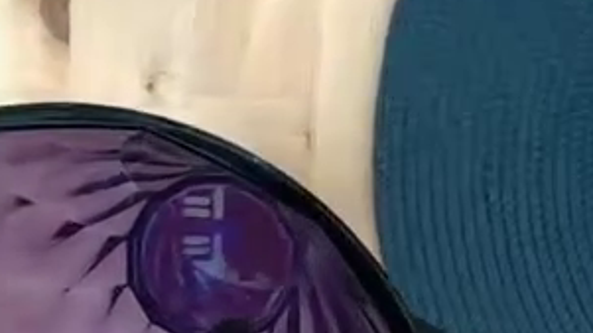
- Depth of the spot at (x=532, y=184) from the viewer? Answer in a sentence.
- Seen from the camera, the spot at (x=532, y=184) lies at a depth of 23.3 centimetres.
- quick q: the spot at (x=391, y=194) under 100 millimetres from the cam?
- No
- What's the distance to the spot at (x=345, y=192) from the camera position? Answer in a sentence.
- The distance between the lens and the spot at (x=345, y=192) is 23.1 centimetres.
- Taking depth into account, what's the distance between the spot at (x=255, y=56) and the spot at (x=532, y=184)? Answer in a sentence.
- The spot at (x=255, y=56) and the spot at (x=532, y=184) are 10.9 centimetres apart.
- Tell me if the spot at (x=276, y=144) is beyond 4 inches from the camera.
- Yes
